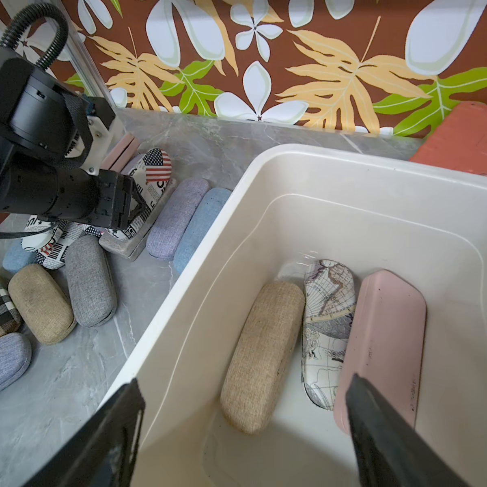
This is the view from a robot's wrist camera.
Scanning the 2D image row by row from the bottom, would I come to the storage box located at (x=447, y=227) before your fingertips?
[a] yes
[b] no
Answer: [b] no
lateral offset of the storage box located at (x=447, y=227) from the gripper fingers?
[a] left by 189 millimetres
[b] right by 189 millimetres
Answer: [b] right by 189 millimetres
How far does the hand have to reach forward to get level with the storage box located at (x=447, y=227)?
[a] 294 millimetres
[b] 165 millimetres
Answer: [b] 165 millimetres
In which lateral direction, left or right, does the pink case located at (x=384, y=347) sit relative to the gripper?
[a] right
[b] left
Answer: [a] right
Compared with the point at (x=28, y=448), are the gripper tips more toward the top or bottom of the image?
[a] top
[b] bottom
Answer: [a] top
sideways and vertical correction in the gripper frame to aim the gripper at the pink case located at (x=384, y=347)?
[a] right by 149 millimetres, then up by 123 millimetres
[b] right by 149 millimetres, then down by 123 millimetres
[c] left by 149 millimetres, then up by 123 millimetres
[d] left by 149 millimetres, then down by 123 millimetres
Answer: [b] right by 149 millimetres, then down by 123 millimetres
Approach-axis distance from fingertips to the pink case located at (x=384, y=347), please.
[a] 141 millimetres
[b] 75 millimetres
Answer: [a] 141 millimetres
